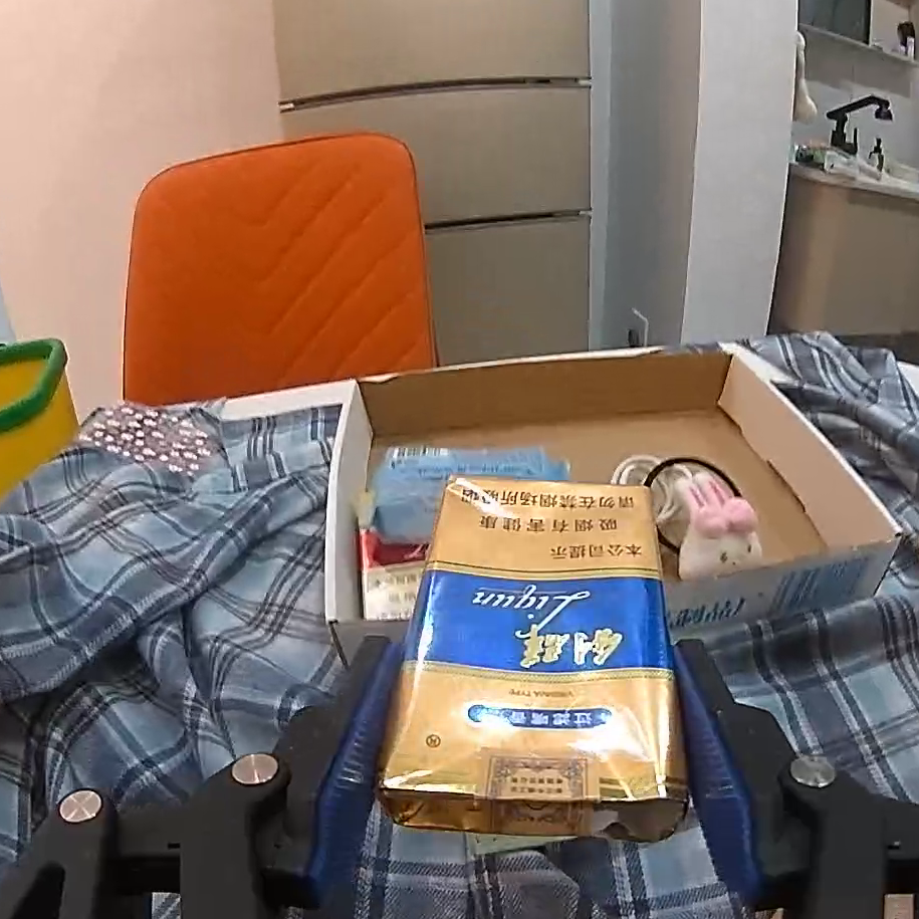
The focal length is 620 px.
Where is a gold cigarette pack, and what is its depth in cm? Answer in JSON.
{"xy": [531, 711], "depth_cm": 10.5}
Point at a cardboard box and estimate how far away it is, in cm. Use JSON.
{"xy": [599, 408], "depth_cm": 37.7}
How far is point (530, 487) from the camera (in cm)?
15.1
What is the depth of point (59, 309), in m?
1.24
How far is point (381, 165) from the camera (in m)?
0.54
